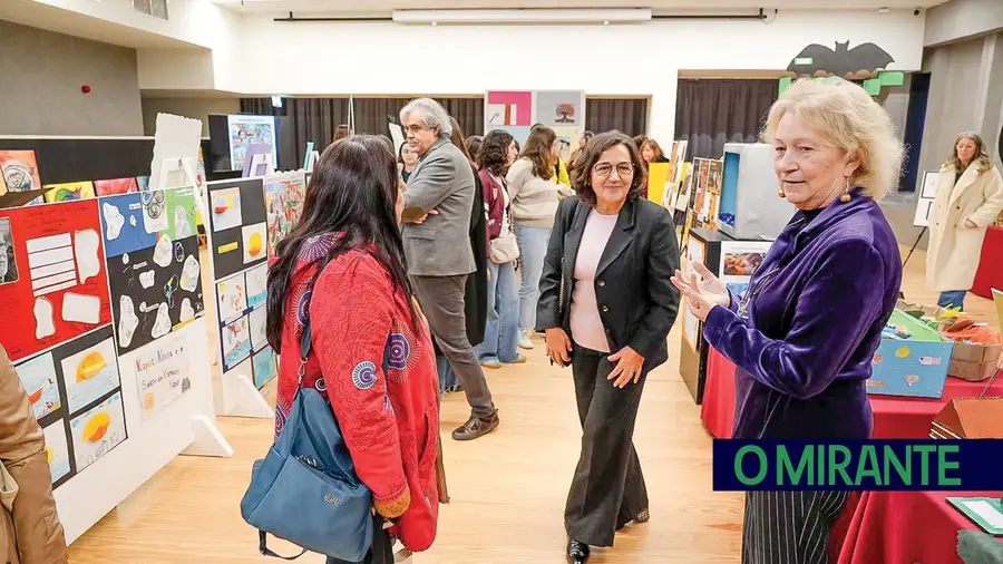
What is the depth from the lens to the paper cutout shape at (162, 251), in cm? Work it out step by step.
Edge pixels: (166, 234), (160, 266)
Real span across the view ≈ 14.0 cm
Span in pixels = √((166 − 160)² + (266 − 234)²) = 33 px
Focal length ≈ 640 px
Distance from the camera = focal length × real span / span in pixels = 640 × 14.0 / 33 = 271.5 cm
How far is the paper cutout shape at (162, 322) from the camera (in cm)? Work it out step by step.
Edge pixels: (166, 302), (156, 338)
Real span across the view ≈ 15.8 cm
Span in pixels = √((166 − 156)² + (338 − 302)²) = 37 px
Distance from the camera = focal length × real span / span in pixels = 640 × 15.8 / 37 = 273.3 cm
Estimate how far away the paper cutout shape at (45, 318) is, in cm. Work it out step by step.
Edge pixels: (41, 297), (45, 337)
Real span across the view ≈ 13.3 cm
Span in pixels = √((45 − 41)² + (337 − 297)²) = 40 px
Distance from the camera = focal length × real span / span in pixels = 640 × 13.3 / 40 = 212.8 cm
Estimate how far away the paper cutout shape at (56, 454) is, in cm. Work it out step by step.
Edge pixels: (53, 422), (62, 478)
Real span across the view ≈ 19.4 cm
Span in pixels = √((62 − 53)² + (478 − 422)²) = 57 px
Distance from the camera = focal length × real span / span in pixels = 640 × 19.4 / 57 = 217.8 cm
